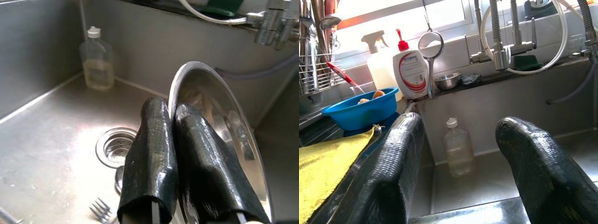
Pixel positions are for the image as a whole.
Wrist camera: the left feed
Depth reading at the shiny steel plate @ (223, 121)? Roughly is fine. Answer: 19 cm
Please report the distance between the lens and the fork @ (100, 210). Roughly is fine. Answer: 30 cm
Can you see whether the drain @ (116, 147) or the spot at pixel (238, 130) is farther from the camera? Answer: The drain @ (116, 147)
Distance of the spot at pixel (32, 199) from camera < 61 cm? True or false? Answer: True
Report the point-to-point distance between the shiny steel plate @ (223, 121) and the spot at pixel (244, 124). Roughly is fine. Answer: 2 cm
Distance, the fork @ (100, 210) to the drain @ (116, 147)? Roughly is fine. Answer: 13 cm
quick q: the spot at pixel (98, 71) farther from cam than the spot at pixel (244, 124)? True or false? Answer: True
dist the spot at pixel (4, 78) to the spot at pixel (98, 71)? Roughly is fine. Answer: 21 cm
